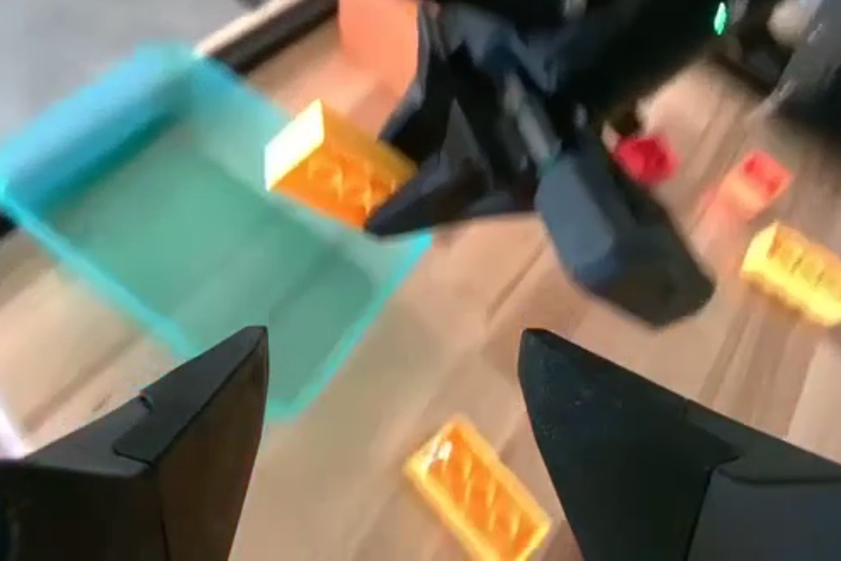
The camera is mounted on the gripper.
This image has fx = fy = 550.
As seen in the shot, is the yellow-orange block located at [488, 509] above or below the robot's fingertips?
below
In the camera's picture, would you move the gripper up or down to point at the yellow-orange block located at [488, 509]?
down
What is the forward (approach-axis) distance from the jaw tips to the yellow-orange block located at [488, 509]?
approx. 10.4 cm
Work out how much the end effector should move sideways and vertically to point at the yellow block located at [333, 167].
1.8 cm to the left / 1.6 cm up
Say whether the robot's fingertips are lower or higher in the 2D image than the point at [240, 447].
higher
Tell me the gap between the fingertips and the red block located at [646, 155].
approx. 34.8 cm
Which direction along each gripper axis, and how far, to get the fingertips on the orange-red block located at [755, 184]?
27.7 cm to the right / 2.7 cm down / 29.0 cm forward
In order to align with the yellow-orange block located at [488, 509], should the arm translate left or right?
right
